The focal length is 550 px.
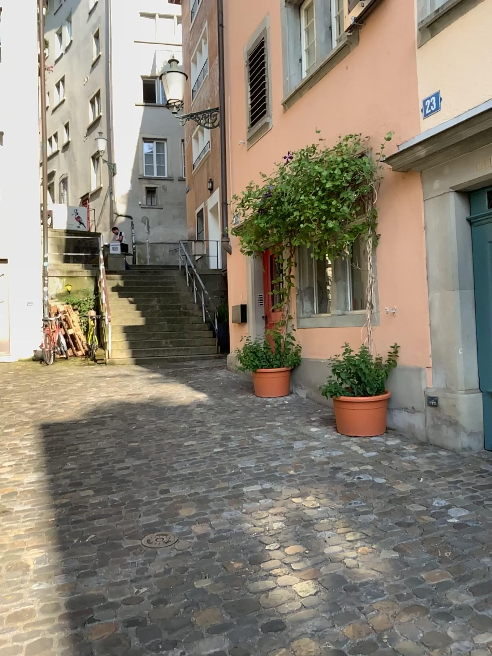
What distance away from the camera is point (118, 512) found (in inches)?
129

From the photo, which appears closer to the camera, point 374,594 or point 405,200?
point 374,594

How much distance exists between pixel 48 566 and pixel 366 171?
12.9 feet

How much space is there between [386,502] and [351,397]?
1.49 meters

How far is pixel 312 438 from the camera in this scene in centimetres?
482

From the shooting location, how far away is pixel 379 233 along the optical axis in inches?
195

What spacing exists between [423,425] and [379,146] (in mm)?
2451

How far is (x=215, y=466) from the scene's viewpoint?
4109mm

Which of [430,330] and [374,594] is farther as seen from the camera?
[430,330]

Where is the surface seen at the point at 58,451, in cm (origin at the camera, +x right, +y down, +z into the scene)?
(-158, 105, 462)

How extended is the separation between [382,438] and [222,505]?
190 centimetres

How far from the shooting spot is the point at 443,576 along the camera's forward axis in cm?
244

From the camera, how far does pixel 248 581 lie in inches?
96.3

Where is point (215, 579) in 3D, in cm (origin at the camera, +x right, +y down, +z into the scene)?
(-14, 114, 248)

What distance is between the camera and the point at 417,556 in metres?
2.62

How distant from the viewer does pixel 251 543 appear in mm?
2818

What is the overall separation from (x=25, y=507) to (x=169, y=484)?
909 millimetres

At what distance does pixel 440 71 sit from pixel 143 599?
413cm

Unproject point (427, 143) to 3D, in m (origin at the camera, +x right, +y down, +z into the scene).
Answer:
(1.38, -1.39, 4.19)

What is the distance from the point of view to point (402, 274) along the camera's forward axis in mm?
4785
